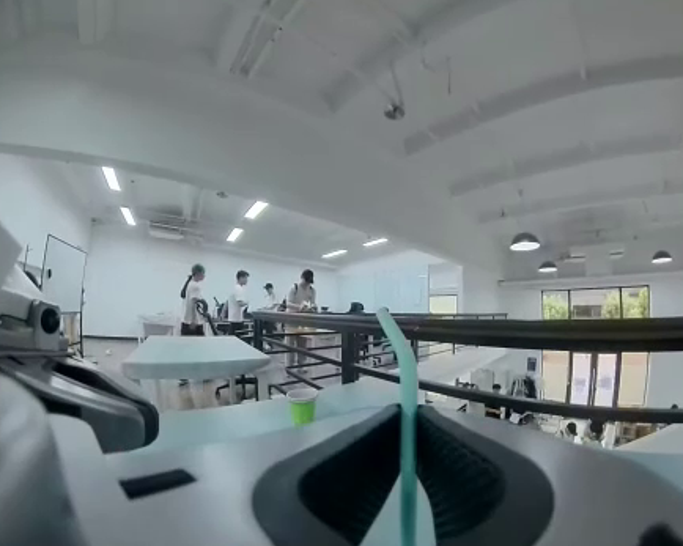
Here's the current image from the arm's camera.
**Question:** Estimate depth: pixel (594, 307).
**Answer:** 4.10 meters

**Question:** What's the distance from my viewpoint to pixel (351, 194)?
**Answer:** 3.44 meters

**Question:** Estimate depth: pixel (499, 373).
**Answer:** 6.62 meters

**Question:** In this photo, does pixel (460, 269) lie less than 10 meters from the point the shot was taken from?
**Answer:** Yes

**Question:** Report the depth value at pixel (554, 328).
**Answer:** 0.42 meters

